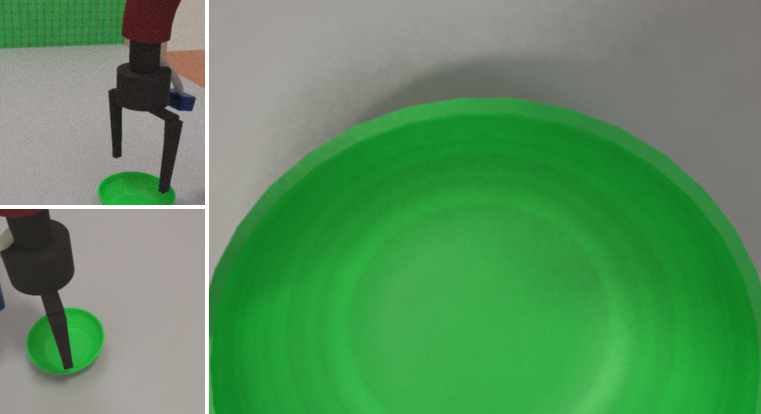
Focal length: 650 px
- What's the distance to the bowl at column 485, row 315 from the camera position? I need it in inches. Answer in JSON.
- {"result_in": 6.5}
- How far is point column 231, row 130 from me, looking through this camera? I need it in inches. Answer in JSON.
- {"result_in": 6.1}
- Quick one: depth of point column 590, row 185? I need it in inches. Answer in JSON.
- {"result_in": 5.9}
- What's the distance to point column 592, row 392 from the camera position? I need it in inches. Answer in JSON.
- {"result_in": 6.7}
